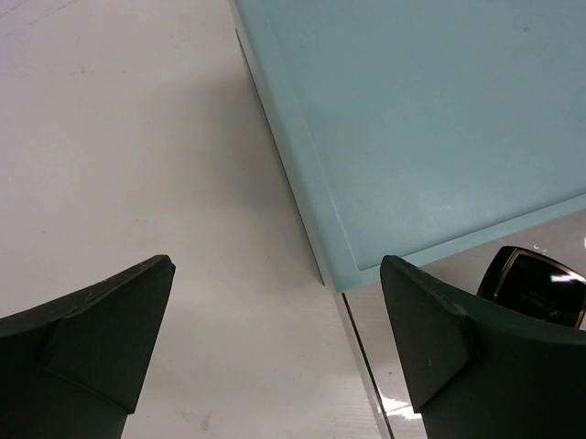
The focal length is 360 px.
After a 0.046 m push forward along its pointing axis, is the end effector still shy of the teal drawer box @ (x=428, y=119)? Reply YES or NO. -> YES
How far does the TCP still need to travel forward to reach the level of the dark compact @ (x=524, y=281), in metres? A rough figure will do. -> 0.05
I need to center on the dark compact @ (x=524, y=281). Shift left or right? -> right
